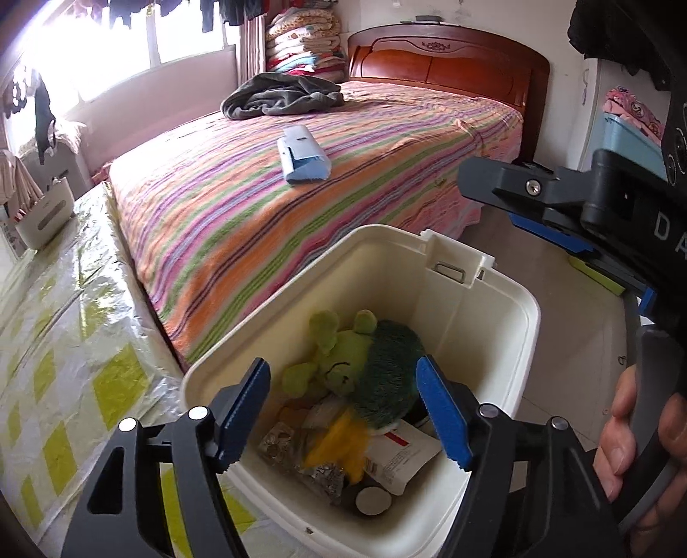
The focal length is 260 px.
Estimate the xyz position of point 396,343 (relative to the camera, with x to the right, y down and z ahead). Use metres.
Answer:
(0.045, 0.044, 0.217)

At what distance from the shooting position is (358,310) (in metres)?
0.239

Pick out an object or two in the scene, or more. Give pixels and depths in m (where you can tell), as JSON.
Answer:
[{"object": "grey cloth", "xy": [283, 94], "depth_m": 0.637}, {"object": "white trash bin", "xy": [493, 343], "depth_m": 0.198}, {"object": "green plush toy", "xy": [369, 365], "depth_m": 0.205}, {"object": "yellow wrapper", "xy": [343, 442], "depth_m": 0.195}, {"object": "white caddy", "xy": [43, 214]}, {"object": "tiled floor", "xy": [571, 326]}]

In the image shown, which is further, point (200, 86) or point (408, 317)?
point (200, 86)

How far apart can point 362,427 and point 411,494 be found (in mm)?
74

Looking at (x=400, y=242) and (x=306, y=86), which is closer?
(x=400, y=242)

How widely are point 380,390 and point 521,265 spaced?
1.091 meters

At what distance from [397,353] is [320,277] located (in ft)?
0.289

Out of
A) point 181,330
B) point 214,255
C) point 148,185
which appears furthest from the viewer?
point 148,185

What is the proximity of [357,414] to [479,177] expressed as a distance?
0.619 feet

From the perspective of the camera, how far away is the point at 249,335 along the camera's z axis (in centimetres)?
16.1

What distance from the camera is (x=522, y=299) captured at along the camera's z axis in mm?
167

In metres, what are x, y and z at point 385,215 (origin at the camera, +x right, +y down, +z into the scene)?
(0.064, -0.115, 0.380)

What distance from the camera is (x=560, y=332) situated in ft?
2.404

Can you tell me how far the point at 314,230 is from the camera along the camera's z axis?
0.276 metres

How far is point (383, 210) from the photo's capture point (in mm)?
371

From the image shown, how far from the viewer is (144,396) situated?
0.129 metres

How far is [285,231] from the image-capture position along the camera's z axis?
10.04 inches
